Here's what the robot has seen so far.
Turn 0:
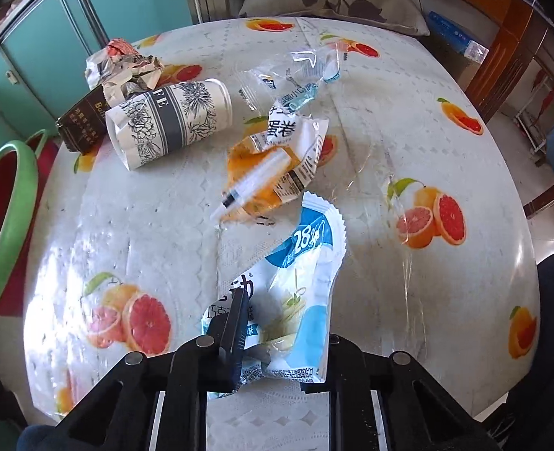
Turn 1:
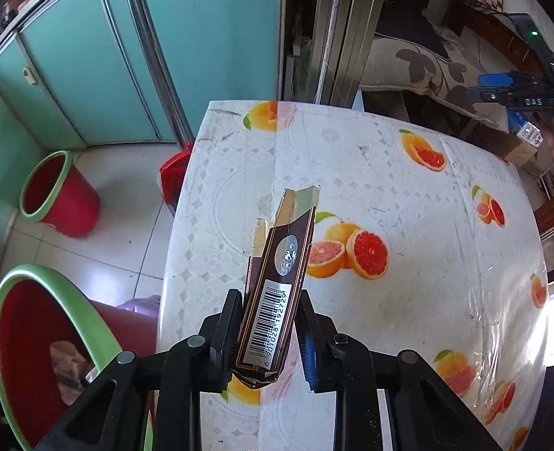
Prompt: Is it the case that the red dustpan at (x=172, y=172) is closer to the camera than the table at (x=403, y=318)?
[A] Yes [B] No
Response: [B]

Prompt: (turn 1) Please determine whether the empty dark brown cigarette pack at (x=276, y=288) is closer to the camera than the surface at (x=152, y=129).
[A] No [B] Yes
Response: [B]

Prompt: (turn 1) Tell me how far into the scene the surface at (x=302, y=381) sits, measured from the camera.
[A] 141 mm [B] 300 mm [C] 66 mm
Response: [A]

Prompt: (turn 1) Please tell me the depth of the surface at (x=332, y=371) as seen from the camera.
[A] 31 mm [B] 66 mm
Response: [B]

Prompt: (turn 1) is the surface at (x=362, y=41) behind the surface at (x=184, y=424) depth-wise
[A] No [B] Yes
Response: [B]

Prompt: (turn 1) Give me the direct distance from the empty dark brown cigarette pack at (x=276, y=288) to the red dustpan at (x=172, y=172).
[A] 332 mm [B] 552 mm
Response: [B]

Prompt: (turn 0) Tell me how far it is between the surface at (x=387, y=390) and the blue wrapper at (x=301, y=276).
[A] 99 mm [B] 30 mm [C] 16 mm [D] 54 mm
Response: [D]

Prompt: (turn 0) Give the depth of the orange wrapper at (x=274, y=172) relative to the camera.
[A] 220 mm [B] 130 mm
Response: [B]

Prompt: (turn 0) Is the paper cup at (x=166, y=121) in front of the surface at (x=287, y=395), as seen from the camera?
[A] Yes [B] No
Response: [B]

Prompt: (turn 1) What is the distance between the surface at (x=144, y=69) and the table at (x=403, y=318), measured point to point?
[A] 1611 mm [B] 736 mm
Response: [B]

